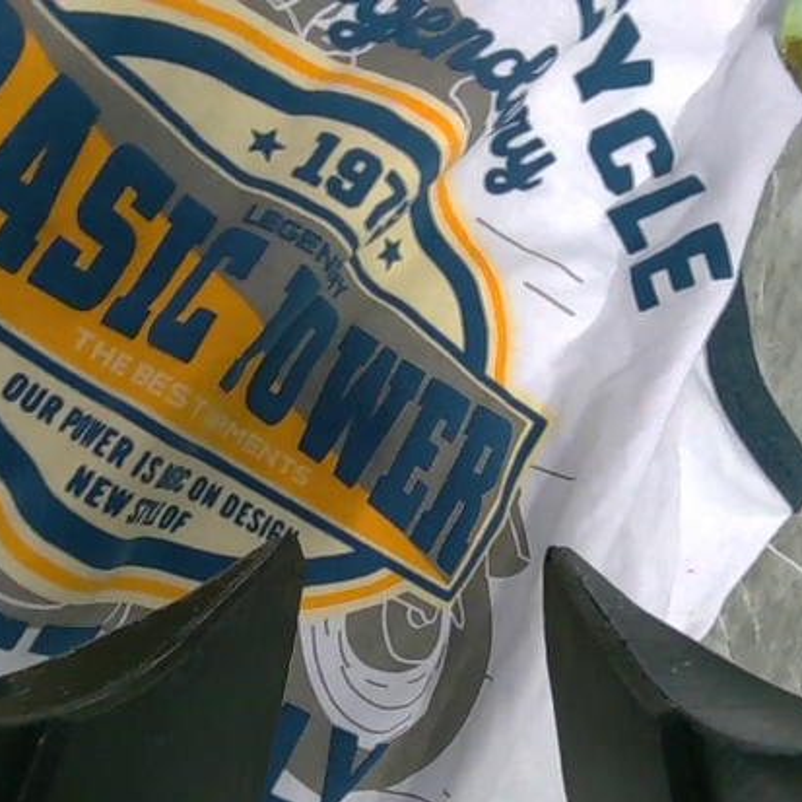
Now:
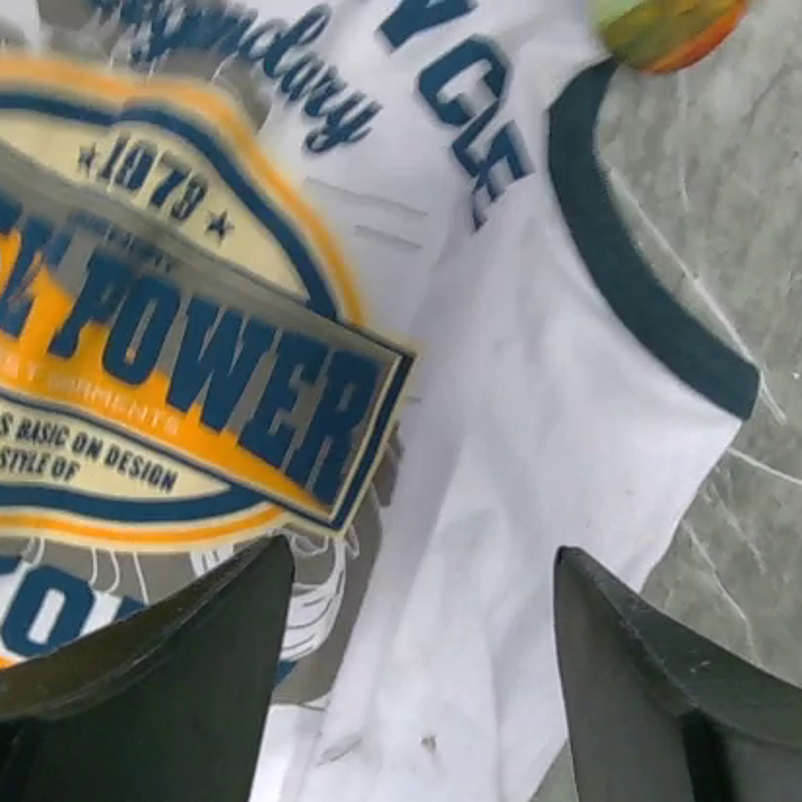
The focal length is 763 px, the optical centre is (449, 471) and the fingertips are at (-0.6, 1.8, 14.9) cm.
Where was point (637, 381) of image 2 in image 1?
[729, 470]
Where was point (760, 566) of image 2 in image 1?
[757, 636]
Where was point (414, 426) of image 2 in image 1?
[535, 496]
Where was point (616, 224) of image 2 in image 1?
[744, 321]
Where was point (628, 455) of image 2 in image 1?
[698, 535]
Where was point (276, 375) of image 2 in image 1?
[417, 428]
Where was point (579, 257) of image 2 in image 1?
[705, 348]
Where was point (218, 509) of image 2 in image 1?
[335, 575]
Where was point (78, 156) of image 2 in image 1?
[250, 140]
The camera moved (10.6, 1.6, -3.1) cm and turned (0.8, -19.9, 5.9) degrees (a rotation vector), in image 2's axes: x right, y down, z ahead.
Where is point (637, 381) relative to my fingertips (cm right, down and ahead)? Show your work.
Match in image 1: (729, 470)
Lens distortion: small
With the camera's turn undone = (729, 470) rotated by (-0.8, 19.9, -5.9) degrees = (1088, 431)
Disparity in x = 1088 - 637 = 451 px
Pixels from centre = 1088 - 449 = 639 px
Depth = (focal length * move right - pixels from centre * move ahead) / disparity = (763 * 10.6 - 639 * (-3.1)) / 451 = (8087.8 - (-1980.9)) / 451 = 10068.7 / 451 = 22.3 cm
Right of the camera = (x - centre x) * depth / focal length = (637 - 449) * 22.3 / 763 = 5.5 cm
Down from the camera = (y - centre y) * depth / focal length = (381 - 471) * 22.3 / 763 = -2.6 cm
From the fingertips = (right, down, depth) - fingertips = (5.5, -2.6, 22.3) - (-0.6, 1.8, 14.9) = (6.1, -4.4, 7.4) cm
Between the fingers? no
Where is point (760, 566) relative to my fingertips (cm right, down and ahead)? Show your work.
Match in image 1: (757, 636)
Lens distortion: small
With the camera's turn undone = (757, 636) rotated by (-0.8, 19.9, -5.9) degrees = (1157, 633)
Disparity in x = 1157 - 760 = 397 px
Pixels from centre = 1157 - 449 = 708 px
Depth = (focal length * move right - pixels from centre * move ahead) / disparity = (763 * 10.6 - 708 * (-3.1)) / 397 = (8087.8 - (-2194.8)) / 397 = 10282.6 / 397 = 25.9 cm
Right of the camera = (x - centre x) * depth / focal length = (760 - 449) * 25.9 / 763 = 10.6 cm
Down from the camera = (y - centre y) * depth / focal length = (566 - 471) * 25.9 / 763 = 3.2 cm
From the fingertips = (right, down, depth) - fingertips = (10.6, 3.2, 25.9) - (-0.6, 1.8, 14.9) = (11.2, 1.4, 11.0) cm
Between the fingers? no
